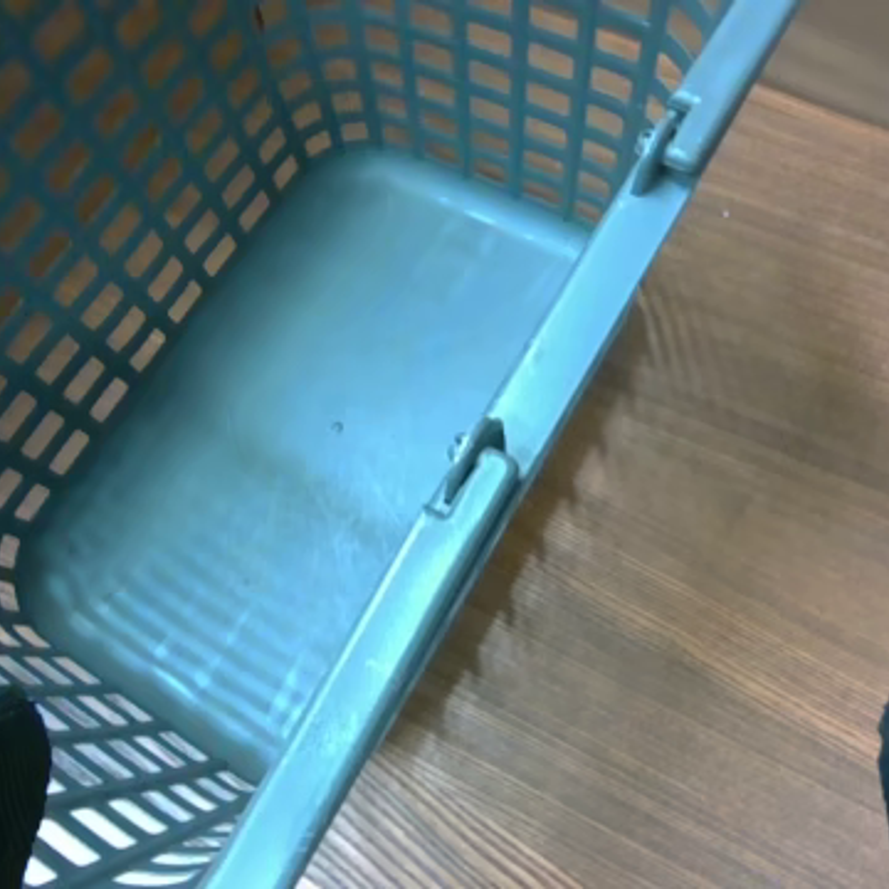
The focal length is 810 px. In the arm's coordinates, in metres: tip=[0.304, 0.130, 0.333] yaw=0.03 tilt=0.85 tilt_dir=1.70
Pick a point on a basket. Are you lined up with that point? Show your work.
Basket: pixel (159, 272)
Going straight down, the gripper lands at: (532, 764)
Gap right in the picture ≈ -0.201 m
Gap up in the picture ≈ 0.252 m
Picture right, in the arm's axes = (cos(yaw), sin(yaw)) = (cos(0.03), sin(0.03)) = (1.000, 0.030)
Picture up, in the arm's axes = (-sin(yaw), cos(yaw)) = (-0.030, 1.000)
Move = gap right × picture right + gap up × picture up = -0.201 × (1.000, 0.030) + 0.252 × (-0.030, 1.000) = (-0.209, 0.246) m
Target = tip + move = (0.304, 0.130) + (-0.209, 0.246) = (0.095, 0.376) m
Distance to move = √((-0.209)² + 0.246²) = 0.323 m
Lined up (within 0.02 m)? 0.323 ≥ 0.02, so no
